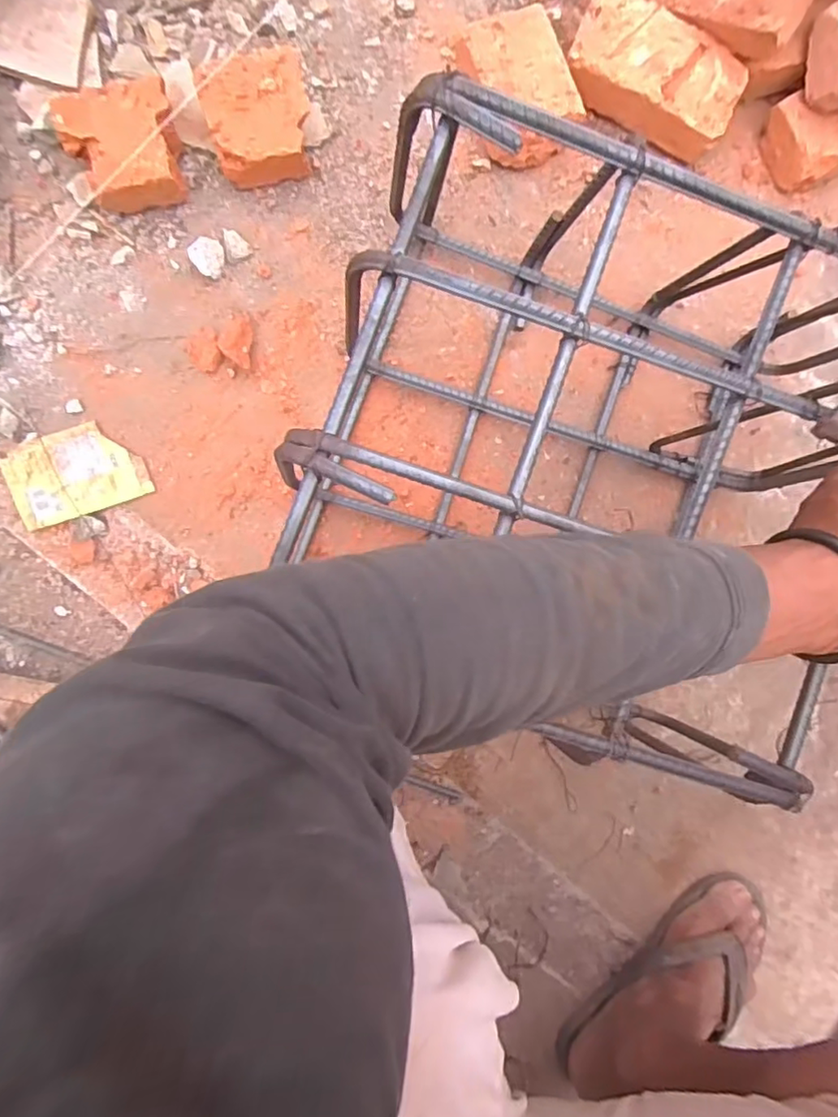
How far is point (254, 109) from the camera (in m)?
0.463
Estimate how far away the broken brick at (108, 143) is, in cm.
46.7
